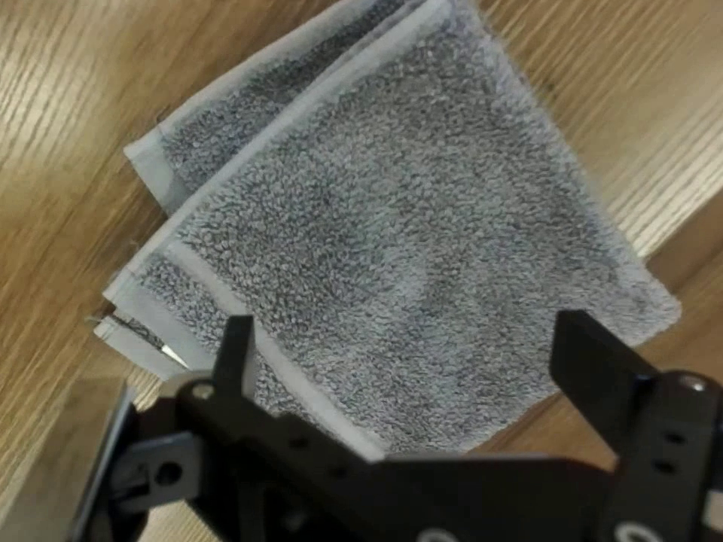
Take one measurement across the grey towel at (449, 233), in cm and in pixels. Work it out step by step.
Physical size: about 15.4 cm
Endpoints: (267, 368), (567, 148)
Size in pixels = sqrt((567 - 267)^2 + (368 - 148)^2) = 372 px
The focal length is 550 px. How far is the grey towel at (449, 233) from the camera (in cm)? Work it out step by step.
Distance from the camera = focal length * physical size / size in pixels = 550 * 15.4 / 372 = 22.8 cm
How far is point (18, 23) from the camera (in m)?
0.198
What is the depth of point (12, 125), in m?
0.213
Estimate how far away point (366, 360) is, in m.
0.248
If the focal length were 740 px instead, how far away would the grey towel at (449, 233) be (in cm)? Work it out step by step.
Distance from the camera = focal length * physical size / size in pixels = 740 * 15.4 / 372 = 30.6 cm
